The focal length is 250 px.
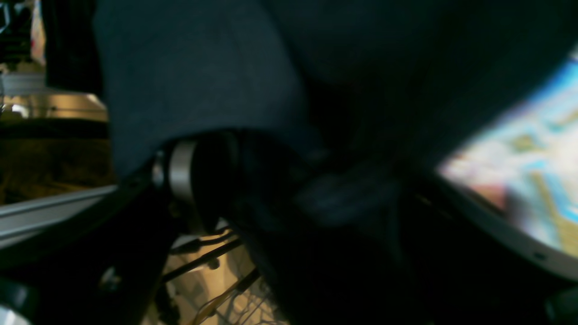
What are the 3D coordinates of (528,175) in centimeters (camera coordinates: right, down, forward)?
(7.9, 0.4, 8.1)

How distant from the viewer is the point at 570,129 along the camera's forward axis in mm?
73

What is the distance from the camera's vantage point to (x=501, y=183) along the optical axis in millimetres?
85

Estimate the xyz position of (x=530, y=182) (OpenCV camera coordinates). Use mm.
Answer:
(79, 6, 81)

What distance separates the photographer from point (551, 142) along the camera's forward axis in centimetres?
7.6

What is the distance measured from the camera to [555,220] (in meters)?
0.08

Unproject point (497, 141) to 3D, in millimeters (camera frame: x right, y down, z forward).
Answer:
(71, -7, 84)

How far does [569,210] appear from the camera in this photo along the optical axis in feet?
0.25

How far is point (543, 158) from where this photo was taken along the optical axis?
7.8cm

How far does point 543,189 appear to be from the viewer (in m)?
0.08

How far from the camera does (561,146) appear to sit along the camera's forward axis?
0.07 m

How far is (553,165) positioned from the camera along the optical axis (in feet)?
0.25
